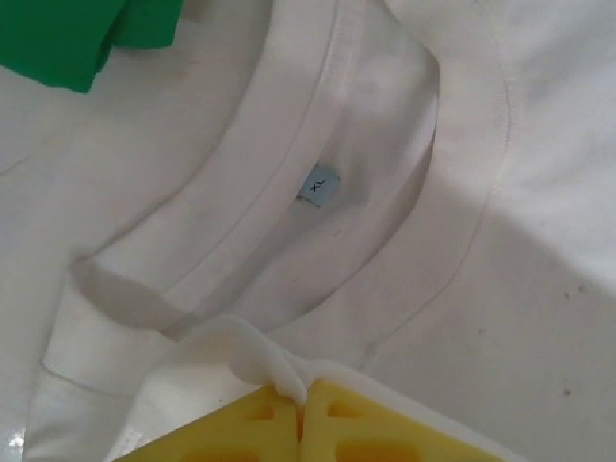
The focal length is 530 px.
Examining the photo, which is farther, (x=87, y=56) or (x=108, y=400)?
(x=108, y=400)

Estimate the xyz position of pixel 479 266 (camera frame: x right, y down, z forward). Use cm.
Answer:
(6.4, 1.3, 20.0)

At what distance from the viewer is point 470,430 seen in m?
0.199

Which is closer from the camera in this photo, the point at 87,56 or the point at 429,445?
the point at 429,445

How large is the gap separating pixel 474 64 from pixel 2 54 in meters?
0.155

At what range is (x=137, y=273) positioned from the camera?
185 mm

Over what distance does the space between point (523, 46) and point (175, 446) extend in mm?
187

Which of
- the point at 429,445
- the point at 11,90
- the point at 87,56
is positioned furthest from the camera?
the point at 11,90

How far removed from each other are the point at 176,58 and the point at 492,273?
138mm

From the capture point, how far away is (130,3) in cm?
14.2

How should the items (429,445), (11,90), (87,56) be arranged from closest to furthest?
(429,445) < (87,56) < (11,90)

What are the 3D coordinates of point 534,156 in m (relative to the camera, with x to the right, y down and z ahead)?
(0.084, -0.028, 0.200)

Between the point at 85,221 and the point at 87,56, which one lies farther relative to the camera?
the point at 85,221

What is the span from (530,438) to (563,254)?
71 mm

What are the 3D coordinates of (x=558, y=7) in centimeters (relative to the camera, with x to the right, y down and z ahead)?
(9.4, -8.4, 19.8)

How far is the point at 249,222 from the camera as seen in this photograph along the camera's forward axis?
0.189 meters

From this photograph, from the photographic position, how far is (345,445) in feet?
0.237

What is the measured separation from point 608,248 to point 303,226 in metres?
0.118

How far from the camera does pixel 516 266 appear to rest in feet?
0.661

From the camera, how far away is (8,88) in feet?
0.578

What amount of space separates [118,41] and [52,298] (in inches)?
3.61

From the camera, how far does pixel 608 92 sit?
202 millimetres

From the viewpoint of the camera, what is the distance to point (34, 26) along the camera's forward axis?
5.21 inches
